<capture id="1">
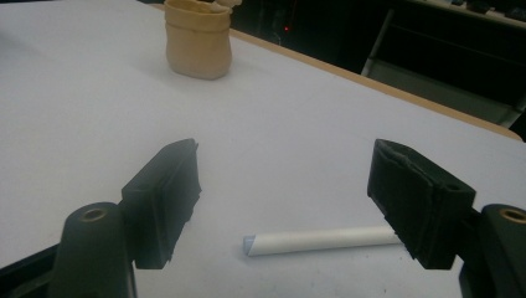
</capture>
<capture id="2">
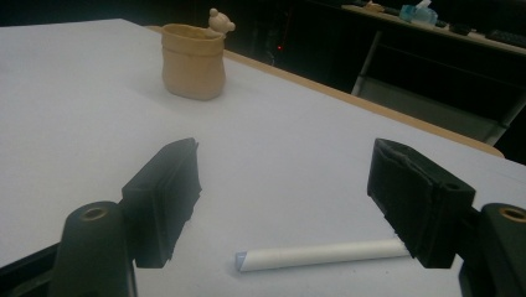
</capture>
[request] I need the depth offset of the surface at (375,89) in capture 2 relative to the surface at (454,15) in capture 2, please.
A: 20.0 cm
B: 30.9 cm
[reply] B: 30.9 cm
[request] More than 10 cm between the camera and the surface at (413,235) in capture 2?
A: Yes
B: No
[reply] B: No
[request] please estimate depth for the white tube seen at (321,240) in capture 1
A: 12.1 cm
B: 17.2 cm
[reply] B: 17.2 cm
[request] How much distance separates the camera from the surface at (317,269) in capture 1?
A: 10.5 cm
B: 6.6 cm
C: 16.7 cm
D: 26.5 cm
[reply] C: 16.7 cm
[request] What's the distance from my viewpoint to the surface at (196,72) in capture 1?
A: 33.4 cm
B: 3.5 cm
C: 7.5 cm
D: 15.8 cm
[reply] A: 33.4 cm
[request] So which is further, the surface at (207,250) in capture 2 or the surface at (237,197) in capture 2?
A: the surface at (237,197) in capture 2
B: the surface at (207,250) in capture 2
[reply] A: the surface at (237,197) in capture 2
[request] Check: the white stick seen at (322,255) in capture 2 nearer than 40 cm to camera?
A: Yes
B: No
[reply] A: Yes
